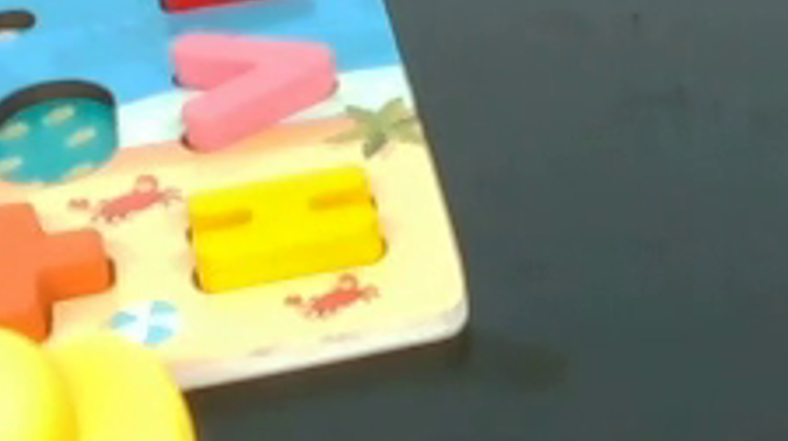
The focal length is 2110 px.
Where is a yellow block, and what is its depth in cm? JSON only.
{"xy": [281, 229], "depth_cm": 37.0}
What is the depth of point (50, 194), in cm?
38.7
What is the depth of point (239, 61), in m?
0.418
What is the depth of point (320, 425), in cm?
34.3
